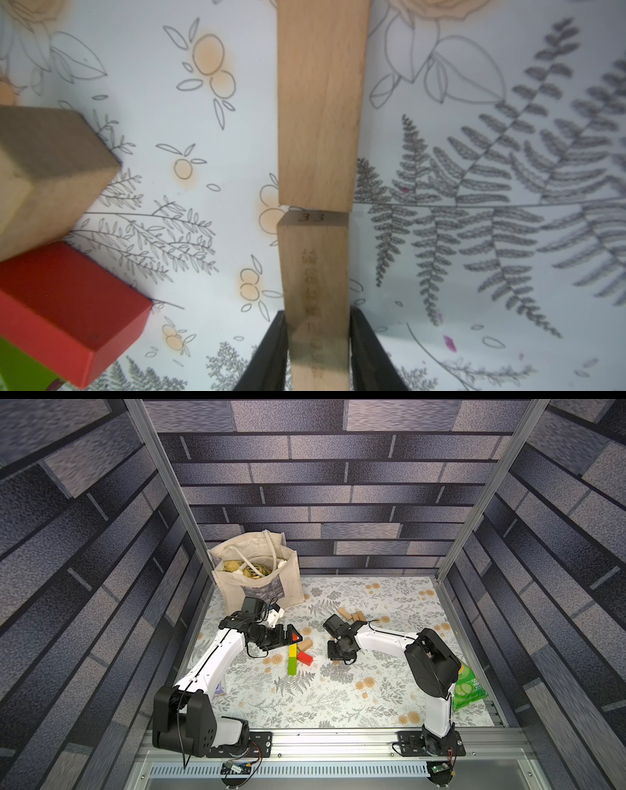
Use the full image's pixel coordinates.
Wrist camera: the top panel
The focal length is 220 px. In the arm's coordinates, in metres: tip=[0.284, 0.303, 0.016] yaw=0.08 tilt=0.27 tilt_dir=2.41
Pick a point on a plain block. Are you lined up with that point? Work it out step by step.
Plain block: pixel (315, 270)
Where the gripper would land: (317, 322)
Gap right in the image ≈ 0.001 m
Gap up in the image ≈ 0.030 m
Image right, in the arm's axes = (cos(yaw), sin(yaw)) = (cos(0.08), sin(0.08)) = (0.997, 0.080)
Image up, in the arm's axes = (-sin(yaw), cos(yaw)) = (-0.080, 0.997)
Move = gap right * image right + gap up * image up = 0.001 * (0.997, 0.080) + 0.030 * (-0.080, 0.997) = (-0.001, 0.030) m
Goal = tip + move = (0.284, 0.303) + (-0.001, 0.030) = (0.283, 0.333) m
Length of the move = sqrt((-0.001)^2 + 0.030^2) = 0.030 m
Lined up (within 0.02 m)? 0.030 >= 0.02, so no
